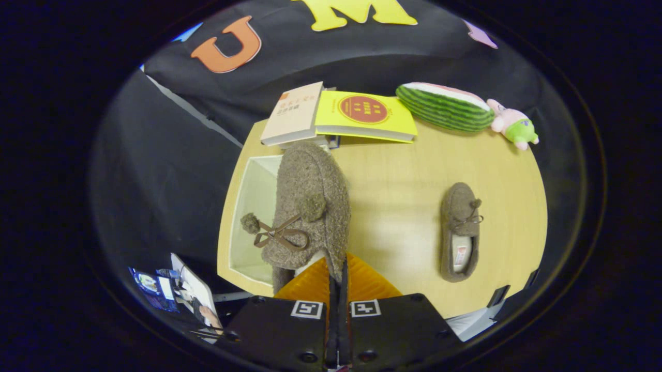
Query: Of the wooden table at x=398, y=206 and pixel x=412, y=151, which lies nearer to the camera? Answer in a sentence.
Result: In this photo, of the wooden table at x=398, y=206 and pixel x=412, y=151, the one closer to the camera is the wooden table at x=398, y=206.
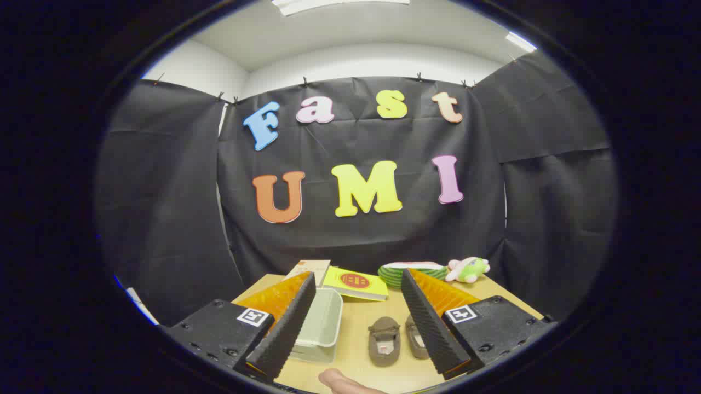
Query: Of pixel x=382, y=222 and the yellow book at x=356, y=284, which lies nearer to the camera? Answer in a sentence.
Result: In this photo, of pixel x=382, y=222 and the yellow book at x=356, y=284, the one closer to the camera is the yellow book at x=356, y=284.
